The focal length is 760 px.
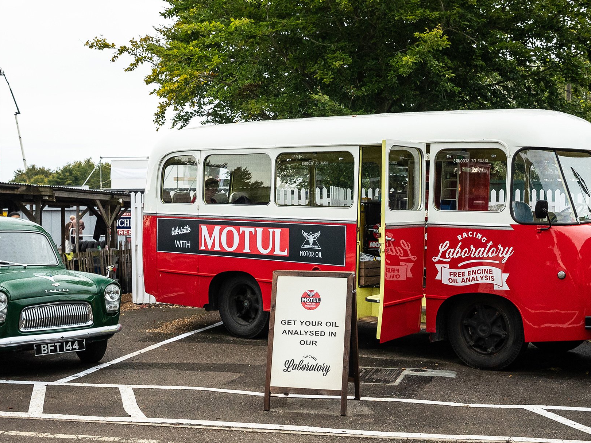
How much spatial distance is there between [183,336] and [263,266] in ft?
6.29

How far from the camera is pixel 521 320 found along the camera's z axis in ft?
27.6

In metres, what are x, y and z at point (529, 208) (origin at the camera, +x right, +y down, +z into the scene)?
(2.62, -0.14, 8.41)

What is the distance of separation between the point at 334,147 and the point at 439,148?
1.45m

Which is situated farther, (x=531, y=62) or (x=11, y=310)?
(x=531, y=62)

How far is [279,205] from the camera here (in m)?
10.3

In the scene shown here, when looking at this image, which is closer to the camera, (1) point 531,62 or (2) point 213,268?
(2) point 213,268

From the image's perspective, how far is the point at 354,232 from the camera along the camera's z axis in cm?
951

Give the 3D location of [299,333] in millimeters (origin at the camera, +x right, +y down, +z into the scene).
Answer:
(39, 1032, 6942)

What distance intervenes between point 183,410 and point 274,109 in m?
10.5

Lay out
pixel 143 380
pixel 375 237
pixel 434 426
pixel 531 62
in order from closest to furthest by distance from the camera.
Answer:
pixel 434 426 → pixel 143 380 → pixel 375 237 → pixel 531 62

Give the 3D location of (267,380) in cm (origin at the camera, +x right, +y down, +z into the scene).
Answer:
(-25, 145, 682)

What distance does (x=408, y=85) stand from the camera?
1617 centimetres

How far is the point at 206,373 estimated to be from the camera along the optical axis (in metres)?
8.60

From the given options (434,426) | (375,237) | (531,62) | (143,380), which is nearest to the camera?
(434,426)

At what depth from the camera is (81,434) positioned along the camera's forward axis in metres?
6.15

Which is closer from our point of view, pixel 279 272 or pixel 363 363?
pixel 279 272

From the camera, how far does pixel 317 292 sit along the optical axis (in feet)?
22.9

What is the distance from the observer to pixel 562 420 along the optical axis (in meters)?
6.40

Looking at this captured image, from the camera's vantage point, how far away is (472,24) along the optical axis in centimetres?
1548

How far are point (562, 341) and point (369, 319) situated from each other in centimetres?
382

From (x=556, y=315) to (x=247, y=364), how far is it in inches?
143

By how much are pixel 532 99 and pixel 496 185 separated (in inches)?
328
